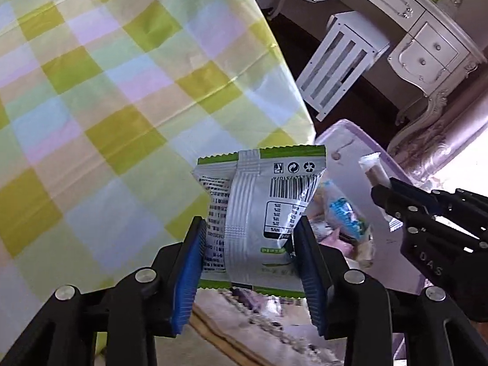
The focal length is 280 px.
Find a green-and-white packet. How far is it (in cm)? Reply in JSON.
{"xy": [260, 193], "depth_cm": 10.8}
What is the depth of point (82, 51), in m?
0.248
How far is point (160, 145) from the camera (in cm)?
23.1
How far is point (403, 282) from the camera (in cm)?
33.1
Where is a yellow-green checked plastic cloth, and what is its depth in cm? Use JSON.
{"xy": [82, 46], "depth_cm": 25.1}
